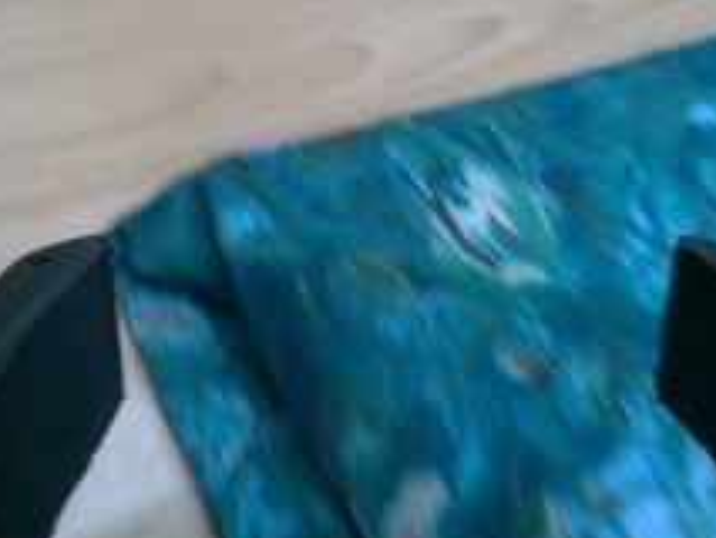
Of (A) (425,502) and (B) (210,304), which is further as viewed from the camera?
(B) (210,304)

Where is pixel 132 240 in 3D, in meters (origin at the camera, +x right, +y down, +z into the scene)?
(-0.044, -0.006, 0.140)

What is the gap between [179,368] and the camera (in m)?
0.135

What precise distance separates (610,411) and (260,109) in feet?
0.355

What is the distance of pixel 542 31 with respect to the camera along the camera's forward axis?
0.229 meters

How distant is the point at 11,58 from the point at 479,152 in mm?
117

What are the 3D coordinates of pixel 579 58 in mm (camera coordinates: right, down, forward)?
(68, -65, 226)

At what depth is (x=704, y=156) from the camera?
0.636 ft

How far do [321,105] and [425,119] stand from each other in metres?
0.031

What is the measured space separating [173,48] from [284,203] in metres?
0.072

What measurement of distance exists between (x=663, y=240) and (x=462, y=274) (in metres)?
0.062

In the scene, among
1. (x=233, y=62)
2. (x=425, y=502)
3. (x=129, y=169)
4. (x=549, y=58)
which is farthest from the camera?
(x=549, y=58)

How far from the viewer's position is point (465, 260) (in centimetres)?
15.6

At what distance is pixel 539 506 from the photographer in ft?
0.373

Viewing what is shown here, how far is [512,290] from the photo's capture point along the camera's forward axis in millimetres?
151

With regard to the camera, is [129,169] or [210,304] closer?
[210,304]

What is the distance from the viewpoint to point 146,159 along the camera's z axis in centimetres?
16.6

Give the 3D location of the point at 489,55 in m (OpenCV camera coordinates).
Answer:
(0.039, -0.063, 0.217)

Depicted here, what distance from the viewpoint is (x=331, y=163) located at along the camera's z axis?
156 mm

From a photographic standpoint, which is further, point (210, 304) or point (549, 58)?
point (549, 58)

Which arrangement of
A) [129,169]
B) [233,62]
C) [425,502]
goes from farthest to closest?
[233,62]
[129,169]
[425,502]

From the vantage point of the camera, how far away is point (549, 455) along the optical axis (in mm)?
124

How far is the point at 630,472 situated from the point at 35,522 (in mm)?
98
